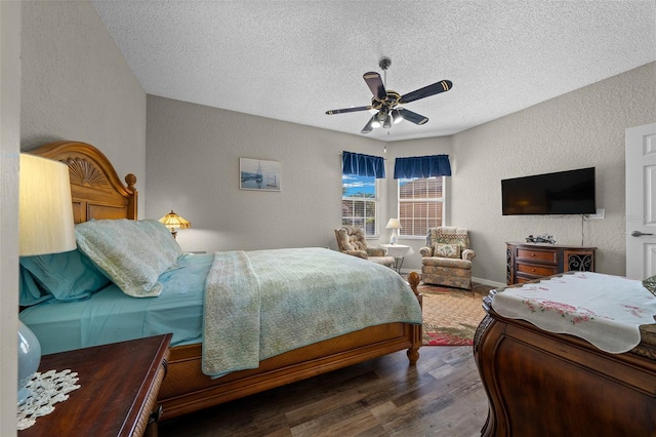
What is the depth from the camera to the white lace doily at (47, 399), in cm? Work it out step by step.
Edge pixels: (16, 424), (77, 372)
Actual size across the line of sight ≈ 20.7 cm
Size in the image = √((77 - 16)² + (424 - 372)²) = 80 px
Focal length ≈ 240 px
Distance = focal length · actual size / size in the image = 240 · 20.7 / 80 = 62.1 cm
